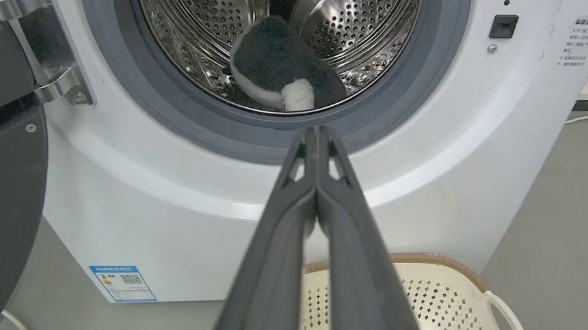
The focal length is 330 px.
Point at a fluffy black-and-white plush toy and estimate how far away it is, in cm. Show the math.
Location: (283, 76)
Edges: (232, 74), (304, 41)
Span in pixels = √((304 - 232)² + (74 - 41)²) = 79 px
True span ≈ 13.0 cm
Distance = focal length · true span / span in pixels = 330 · 13.0 / 79 = 54.3 cm
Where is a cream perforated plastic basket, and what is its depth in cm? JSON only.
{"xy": [453, 301], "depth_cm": 46.8}
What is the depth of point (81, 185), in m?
0.37
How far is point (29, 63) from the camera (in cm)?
28.8
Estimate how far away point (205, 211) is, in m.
0.41
